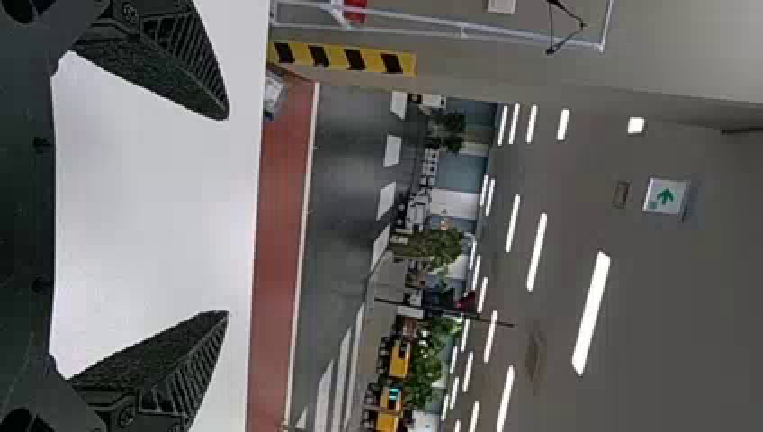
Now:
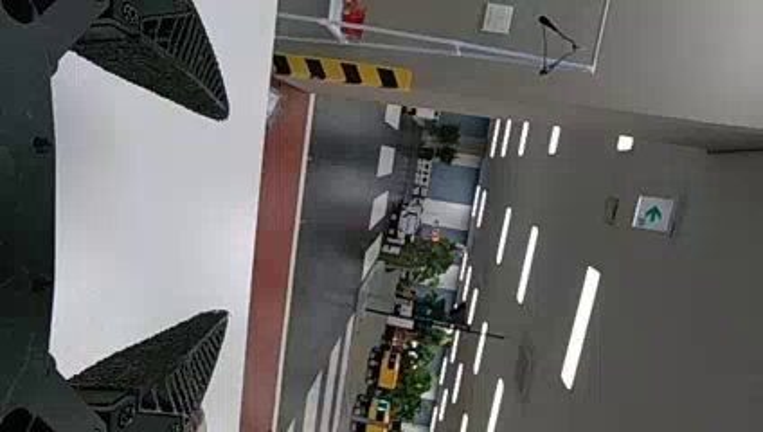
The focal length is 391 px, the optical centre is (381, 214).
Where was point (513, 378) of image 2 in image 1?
[524, 365]
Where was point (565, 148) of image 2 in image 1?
[574, 133]
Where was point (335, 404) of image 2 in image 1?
[347, 394]
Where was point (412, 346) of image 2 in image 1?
[423, 335]
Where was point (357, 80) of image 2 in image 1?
[361, 66]
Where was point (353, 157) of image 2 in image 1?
[360, 147]
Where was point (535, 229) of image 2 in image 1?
[544, 216]
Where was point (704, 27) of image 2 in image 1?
[718, 0]
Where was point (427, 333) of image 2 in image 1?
[437, 323]
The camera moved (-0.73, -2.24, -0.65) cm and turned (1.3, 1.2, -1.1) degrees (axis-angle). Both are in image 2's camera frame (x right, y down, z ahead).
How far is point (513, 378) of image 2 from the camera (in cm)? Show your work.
Match in image 1: (524, 365)
Lens distortion: small
Without the rotation = (524, 365) rotated by (-1.3, -1.2, 1.1) degrees = (513, 377)
Shift in y = 377 - 378 = -1 px, too small to triangulate
Depth ~ 582.0 cm
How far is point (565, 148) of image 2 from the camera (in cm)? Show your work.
Match in image 1: (574, 133)
Lens distortion: small
Without the rotation = (574, 133) rotated by (-1.3, -1.2, 1.1) degrees = (565, 147)
Shift in y = 147 - 148 = -1 px, too small to triangulate
Depth ~ 533.6 cm
